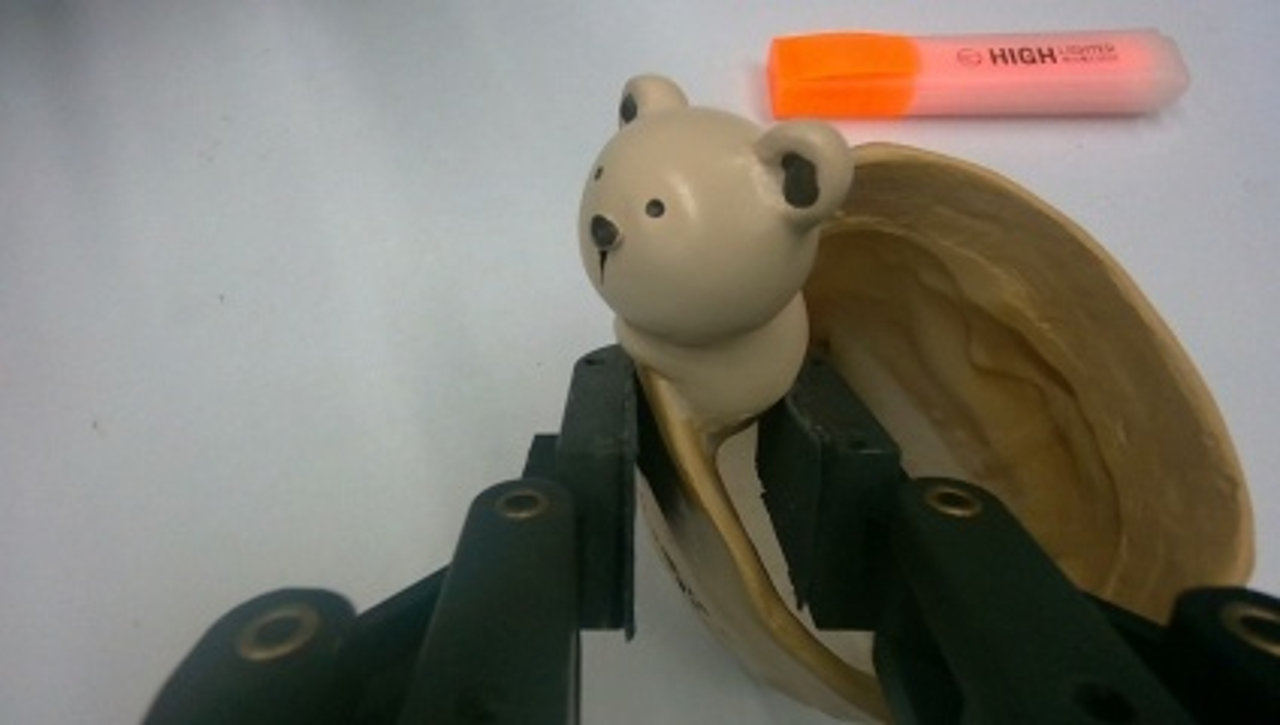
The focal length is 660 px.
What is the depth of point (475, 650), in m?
0.051
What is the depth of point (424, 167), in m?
0.191
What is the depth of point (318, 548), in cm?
15.0
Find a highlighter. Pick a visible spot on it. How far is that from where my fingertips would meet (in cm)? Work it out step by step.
Where the fingertips would meet: pixel (690, 399), depth ≈ 11.2 cm
Highlighter: pixel (840, 74), depth ≈ 18.7 cm
Forward = object depth - fingertip depth = 18.7 - 11.2 = 7.5 cm
Right of the fingertips ≈ 4.9 cm
Down from the fingertips ≈ -8.9 cm
Straight-line distance = √(forward² + right² + down²) = √(7.5² + 4.9² + (-8.9)²) = 12.6 cm
